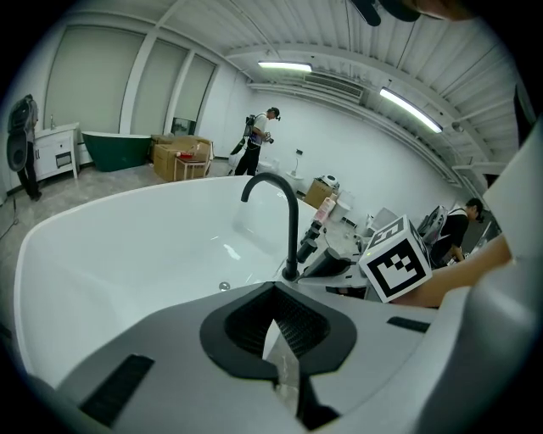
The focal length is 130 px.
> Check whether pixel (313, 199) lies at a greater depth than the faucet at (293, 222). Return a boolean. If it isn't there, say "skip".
True
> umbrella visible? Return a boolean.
False
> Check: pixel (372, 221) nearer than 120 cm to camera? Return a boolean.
False
